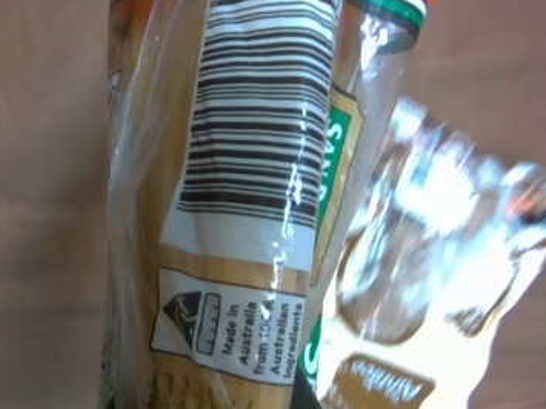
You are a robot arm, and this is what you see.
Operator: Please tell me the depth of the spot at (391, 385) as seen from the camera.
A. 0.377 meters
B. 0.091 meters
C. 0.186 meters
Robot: A.
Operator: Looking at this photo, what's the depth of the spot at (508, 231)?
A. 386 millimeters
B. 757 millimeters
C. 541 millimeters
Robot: A.
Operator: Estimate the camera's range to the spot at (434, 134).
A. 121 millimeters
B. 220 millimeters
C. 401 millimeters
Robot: C.
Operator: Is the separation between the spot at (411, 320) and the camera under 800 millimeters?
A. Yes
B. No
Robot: A.
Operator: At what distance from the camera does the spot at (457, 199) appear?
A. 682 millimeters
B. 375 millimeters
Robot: B.
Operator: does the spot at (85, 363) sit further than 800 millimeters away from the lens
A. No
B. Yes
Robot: A.
